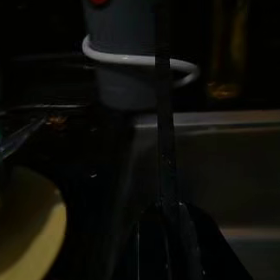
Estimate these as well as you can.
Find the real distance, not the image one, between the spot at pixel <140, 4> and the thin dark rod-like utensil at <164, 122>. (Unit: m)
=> 0.330 m
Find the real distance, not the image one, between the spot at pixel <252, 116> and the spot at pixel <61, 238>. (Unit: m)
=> 0.325 m
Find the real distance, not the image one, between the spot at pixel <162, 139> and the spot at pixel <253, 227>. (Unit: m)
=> 0.463 m
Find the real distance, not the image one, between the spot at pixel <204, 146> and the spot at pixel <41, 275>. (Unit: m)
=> 0.307 m
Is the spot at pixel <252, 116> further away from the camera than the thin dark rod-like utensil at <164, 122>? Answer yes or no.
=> yes
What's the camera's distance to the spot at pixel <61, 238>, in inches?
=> Maybe 9.8 in.
